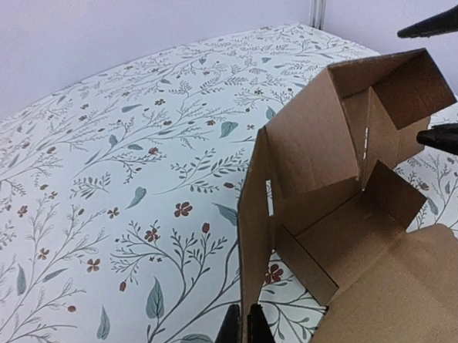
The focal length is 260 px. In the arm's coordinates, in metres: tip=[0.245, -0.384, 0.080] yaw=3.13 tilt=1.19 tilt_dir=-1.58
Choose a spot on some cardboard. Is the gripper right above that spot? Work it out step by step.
Cardboard: at (402, 292)
Going straight down, the gripper lands at: (245, 317)
Offset right in the picture ≈ 0.117 m
Offset up in the picture ≈ 0.025 m
Picture right, in the arm's axes = (cos(yaw), sin(yaw)) = (cos(3.13), sin(3.13)) = (-1.000, 0.012)
Picture up, in the arm's axes = (-sin(yaw), cos(yaw)) = (-0.012, -1.000)
Move = offset right × picture right + offset up × picture up = 0.117 × (-1.000, 0.012) + 0.025 × (-0.012, -1.000) = (-0.117, -0.024) m
Goal = tip + move = (0.245, -0.384) + (-0.117, -0.024) = (0.128, -0.408) m
Length of the move = √((-0.117)² + (-0.024)²) = 0.119 m
Lined up (within 0.02 m)? 0.119 ≥ 0.02, so no
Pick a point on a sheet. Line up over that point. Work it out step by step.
Sheet: at (124, 166)
Going straight down, the gripper lands at: (245, 317)
Offset right in the picture ≈ -0.134 m
Offset up in the picture ≈ 0.168 m
Picture right, in the arm's axes = (cos(yaw), sin(yaw)) = (cos(3.13), sin(3.13)) = (-1.000, 0.012)
Picture up, in the arm's axes = (-sin(yaw), cos(yaw)) = (-0.012, -1.000)
Move = offset right × picture right + offset up × picture up = -0.134 × (-1.000, 0.012) + 0.168 × (-0.012, -1.000) = (0.132, -0.170) m
Goal = tip + move = (0.245, -0.384) + (0.132, -0.170) = (0.377, -0.554) m
Length of the move = √(0.132² + (-0.170)²) = 0.215 m
Lined up before moving (within 0.02 m)? 0.215 ≥ 0.02, so no
